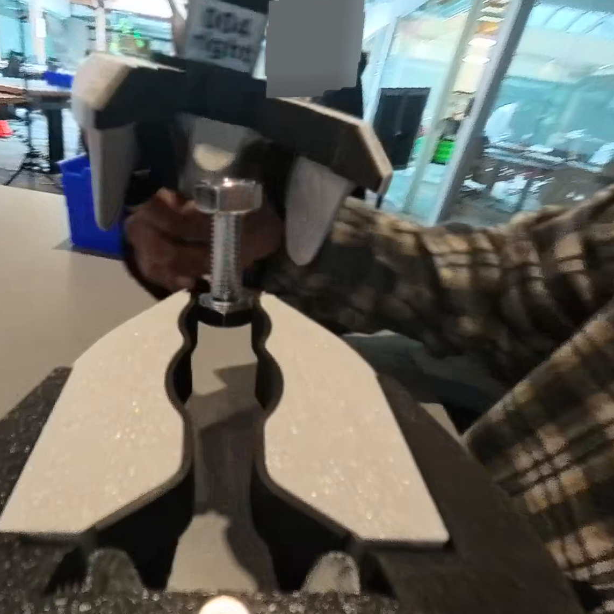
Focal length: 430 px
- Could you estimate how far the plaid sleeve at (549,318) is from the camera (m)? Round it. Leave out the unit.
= 0.38
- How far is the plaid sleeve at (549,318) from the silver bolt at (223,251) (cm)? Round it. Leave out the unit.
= 33
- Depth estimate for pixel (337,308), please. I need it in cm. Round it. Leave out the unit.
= 36
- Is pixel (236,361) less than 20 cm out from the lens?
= No
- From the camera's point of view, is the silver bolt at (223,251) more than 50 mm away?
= Yes
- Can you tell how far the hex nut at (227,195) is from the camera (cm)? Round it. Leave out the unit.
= 11
